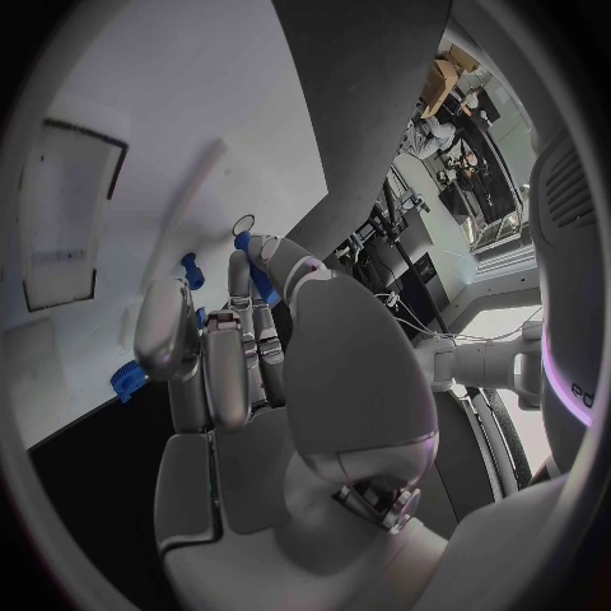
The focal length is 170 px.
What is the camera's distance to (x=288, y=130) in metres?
0.09

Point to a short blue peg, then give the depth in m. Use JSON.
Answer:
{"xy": [192, 267], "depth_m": 0.109}

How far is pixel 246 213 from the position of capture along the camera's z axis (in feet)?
0.42

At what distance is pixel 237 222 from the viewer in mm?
127

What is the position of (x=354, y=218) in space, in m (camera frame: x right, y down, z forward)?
(0.152, -0.199, 0.452)

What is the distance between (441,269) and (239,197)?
3.83 m

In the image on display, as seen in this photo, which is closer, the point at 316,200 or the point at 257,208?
the point at 257,208

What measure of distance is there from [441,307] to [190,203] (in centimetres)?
406.3

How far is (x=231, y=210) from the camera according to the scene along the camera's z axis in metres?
0.11

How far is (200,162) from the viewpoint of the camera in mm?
69

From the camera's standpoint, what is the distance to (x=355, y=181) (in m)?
0.25

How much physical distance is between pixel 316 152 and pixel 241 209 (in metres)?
0.08

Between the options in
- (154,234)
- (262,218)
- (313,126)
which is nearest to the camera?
(154,234)

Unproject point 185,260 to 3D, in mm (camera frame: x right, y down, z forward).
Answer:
(-86, -27, 108)

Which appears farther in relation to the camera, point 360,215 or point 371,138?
point 360,215

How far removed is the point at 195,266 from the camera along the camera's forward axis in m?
0.11

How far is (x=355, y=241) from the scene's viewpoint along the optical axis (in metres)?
1.42

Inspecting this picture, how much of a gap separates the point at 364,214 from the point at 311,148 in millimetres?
455
